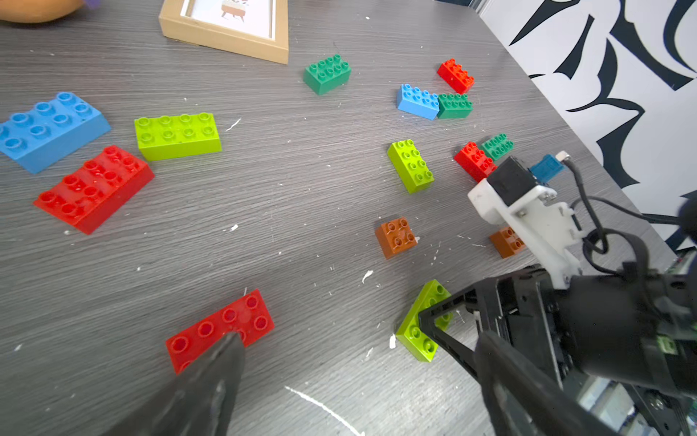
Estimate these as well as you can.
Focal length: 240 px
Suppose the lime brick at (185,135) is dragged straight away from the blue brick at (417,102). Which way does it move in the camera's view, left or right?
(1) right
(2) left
2
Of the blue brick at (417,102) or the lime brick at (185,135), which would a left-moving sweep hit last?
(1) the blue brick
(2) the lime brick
2
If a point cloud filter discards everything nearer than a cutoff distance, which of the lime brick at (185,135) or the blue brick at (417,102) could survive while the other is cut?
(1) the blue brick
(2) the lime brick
1
